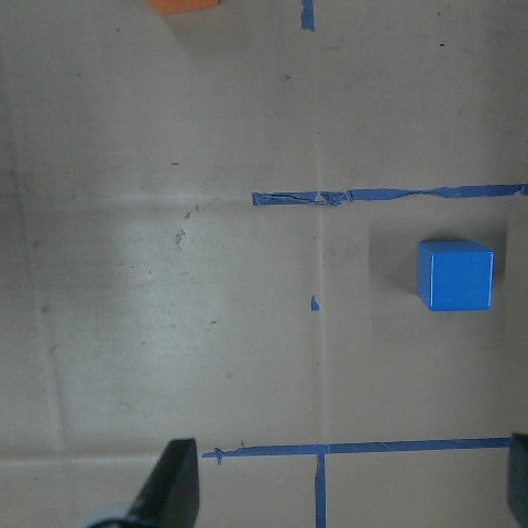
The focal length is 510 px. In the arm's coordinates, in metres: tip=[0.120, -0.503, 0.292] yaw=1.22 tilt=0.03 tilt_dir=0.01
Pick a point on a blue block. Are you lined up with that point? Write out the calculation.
Blue block: pixel (455, 270)
Going straight down, the gripper lands at: (323, 283)
Error right in the image ≈ 0.102 m
Error up in the image ≈ 0.017 m
Image right, in the arm's axes = (cos(yaw), sin(yaw)) = (cos(1.22), sin(1.22)) = (0.344, 0.939)
Image up, in the arm's axes = (-sin(yaw), cos(yaw)) = (-0.939, 0.344)
Move = error right × image right + error up × image up = 0.102 × (0.344, 0.939) + 0.017 × (-0.939, 0.344) = (0.019, 0.102) m
Target = tip + move = (0.120, -0.503) + (0.019, 0.102) = (0.139, -0.401) m
Length of the move = √(0.019² + 0.102²) = 0.104 m
Lined up (within 0.02 m)? 0.104 ≥ 0.02, so no
